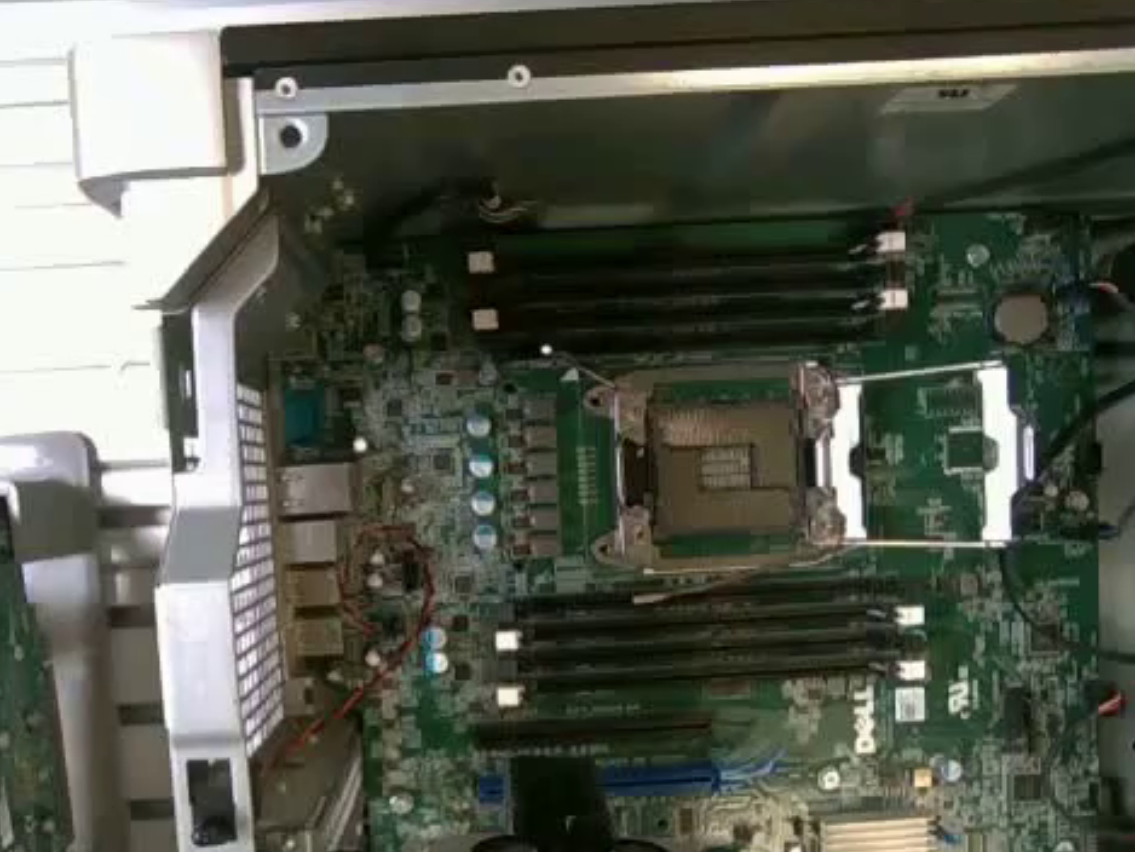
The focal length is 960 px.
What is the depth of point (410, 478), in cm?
35.6
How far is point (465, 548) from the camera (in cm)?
35.8
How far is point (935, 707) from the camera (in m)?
0.361
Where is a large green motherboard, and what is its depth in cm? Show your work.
Location: (572, 560)
Edges: (294, 605), (1095, 580)
Size in pixels = sqrt((1095 - 294)^2 + (605 - 580)^2) = 801 px
Physical size: about 30.1 cm
Distance = focal length * physical size / size in pixels = 960 * 30.1 / 801 = 36.1 cm
